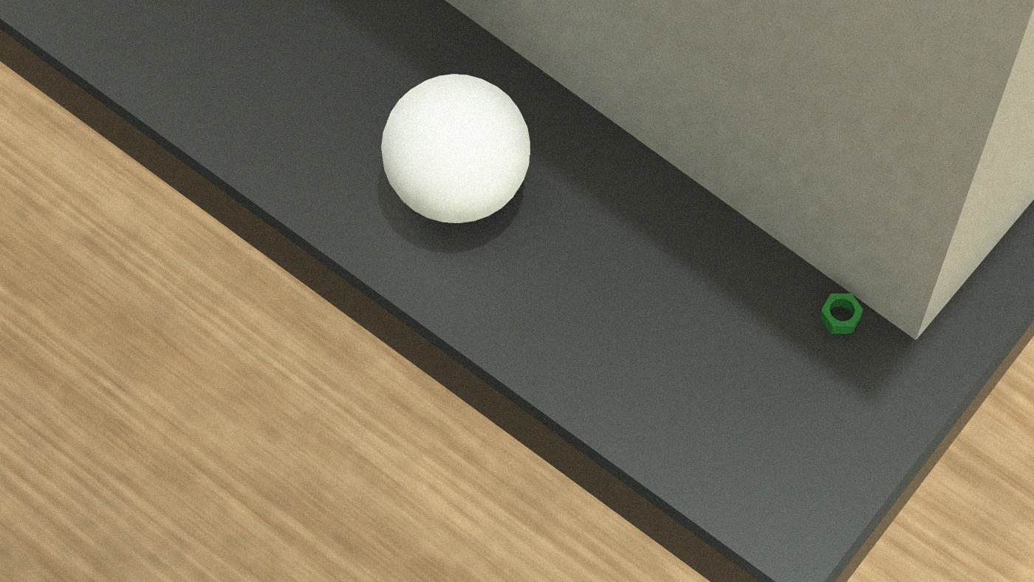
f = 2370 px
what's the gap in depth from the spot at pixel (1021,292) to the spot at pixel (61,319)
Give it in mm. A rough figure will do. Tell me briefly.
Around 794 mm, I think.
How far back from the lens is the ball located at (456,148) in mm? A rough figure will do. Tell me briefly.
I'd estimate 614 mm.
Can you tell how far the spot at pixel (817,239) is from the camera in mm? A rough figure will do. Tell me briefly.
Somewhere near 626 mm.
